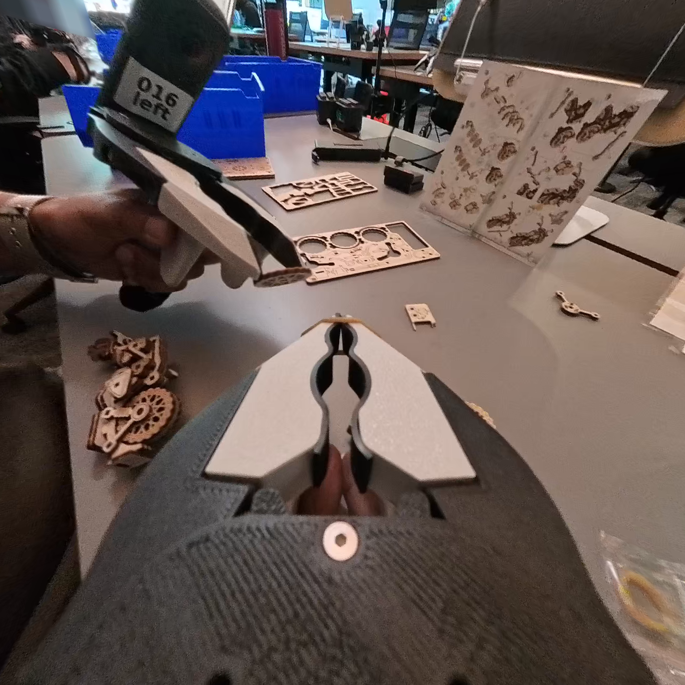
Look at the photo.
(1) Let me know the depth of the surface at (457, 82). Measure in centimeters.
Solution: Roughly 36.9cm
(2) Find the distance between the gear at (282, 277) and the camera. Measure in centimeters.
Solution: Roughly 15.5cm
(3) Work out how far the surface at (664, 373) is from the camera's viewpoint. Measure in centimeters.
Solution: Roughly 23.7cm
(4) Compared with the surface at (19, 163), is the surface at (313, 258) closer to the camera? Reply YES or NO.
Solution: YES
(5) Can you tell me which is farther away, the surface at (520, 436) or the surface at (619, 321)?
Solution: The surface at (619, 321)
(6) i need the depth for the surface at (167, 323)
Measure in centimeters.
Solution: Roughly 25.0cm
